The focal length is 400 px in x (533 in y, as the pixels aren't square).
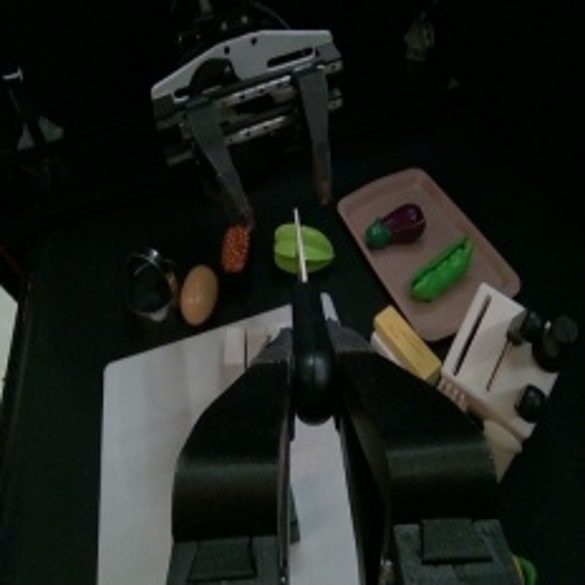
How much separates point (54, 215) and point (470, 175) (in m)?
0.63

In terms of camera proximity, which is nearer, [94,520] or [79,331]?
[94,520]

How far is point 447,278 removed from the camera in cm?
47.2

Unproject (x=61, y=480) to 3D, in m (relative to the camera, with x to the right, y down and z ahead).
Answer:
(-0.232, 0.141, 0.393)

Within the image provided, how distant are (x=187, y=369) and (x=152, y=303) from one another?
0.08 meters

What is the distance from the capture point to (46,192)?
645 mm

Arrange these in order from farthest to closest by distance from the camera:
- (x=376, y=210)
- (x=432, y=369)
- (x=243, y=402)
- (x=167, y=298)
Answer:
(x=376, y=210), (x=167, y=298), (x=432, y=369), (x=243, y=402)

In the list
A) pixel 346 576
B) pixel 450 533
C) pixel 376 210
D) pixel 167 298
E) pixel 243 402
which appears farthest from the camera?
pixel 376 210

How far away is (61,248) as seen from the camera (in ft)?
1.89

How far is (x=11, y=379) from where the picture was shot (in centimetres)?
46.3

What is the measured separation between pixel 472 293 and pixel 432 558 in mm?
460

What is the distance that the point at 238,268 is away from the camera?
19.08 inches

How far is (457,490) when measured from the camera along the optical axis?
7.2 cm

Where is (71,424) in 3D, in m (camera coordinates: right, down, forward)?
(-0.239, 0.108, 0.425)

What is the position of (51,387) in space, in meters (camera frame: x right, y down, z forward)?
(-0.278, 0.082, 0.452)

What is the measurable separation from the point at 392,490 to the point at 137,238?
1.851 ft

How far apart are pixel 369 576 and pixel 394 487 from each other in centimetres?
4.0

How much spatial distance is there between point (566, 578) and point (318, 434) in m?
0.23

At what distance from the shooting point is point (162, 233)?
1.888 feet

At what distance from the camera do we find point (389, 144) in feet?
2.16

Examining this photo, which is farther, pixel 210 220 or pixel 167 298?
pixel 210 220

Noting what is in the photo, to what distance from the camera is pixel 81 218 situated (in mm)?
605

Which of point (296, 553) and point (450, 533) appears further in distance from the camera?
point (296, 553)
